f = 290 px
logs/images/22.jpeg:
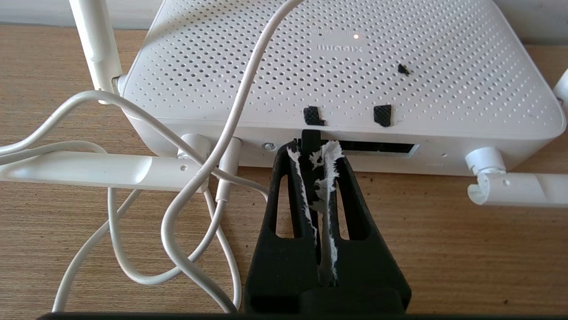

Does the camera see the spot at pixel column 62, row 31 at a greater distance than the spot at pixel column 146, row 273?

Yep

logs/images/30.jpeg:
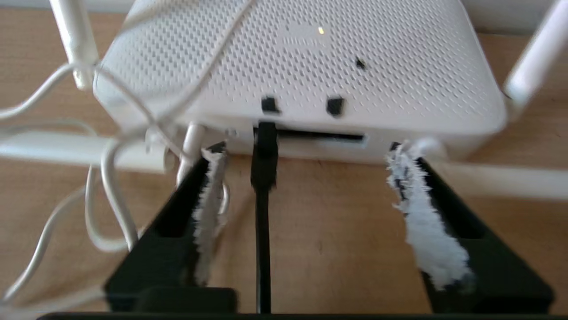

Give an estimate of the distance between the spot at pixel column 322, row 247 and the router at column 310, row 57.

4 in

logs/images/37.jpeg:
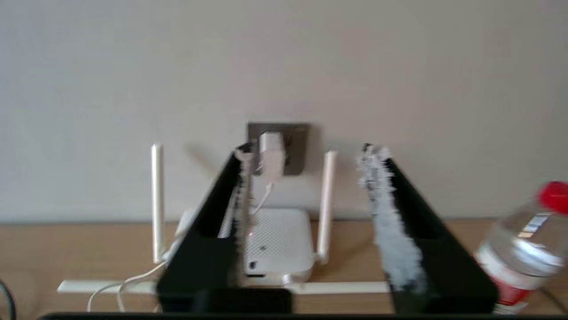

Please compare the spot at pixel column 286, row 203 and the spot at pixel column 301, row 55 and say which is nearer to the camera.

The spot at pixel column 301, row 55

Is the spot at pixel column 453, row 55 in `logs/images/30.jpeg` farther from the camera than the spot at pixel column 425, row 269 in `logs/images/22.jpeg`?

Yep

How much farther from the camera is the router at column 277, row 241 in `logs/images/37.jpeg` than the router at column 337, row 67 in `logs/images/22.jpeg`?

11 in

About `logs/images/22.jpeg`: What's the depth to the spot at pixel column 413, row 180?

6 in

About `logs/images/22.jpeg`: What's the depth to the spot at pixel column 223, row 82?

5 in

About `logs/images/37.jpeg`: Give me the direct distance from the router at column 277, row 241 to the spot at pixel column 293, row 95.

8 in

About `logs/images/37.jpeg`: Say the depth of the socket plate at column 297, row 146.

17 in

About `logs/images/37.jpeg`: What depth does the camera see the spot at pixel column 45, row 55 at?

14 in

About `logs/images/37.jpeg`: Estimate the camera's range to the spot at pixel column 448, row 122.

17 in

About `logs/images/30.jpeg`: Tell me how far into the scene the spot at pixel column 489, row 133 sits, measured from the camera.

5 in

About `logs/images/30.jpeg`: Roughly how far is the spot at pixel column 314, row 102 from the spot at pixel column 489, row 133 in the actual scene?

3 in

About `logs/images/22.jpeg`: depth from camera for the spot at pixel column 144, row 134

5 in

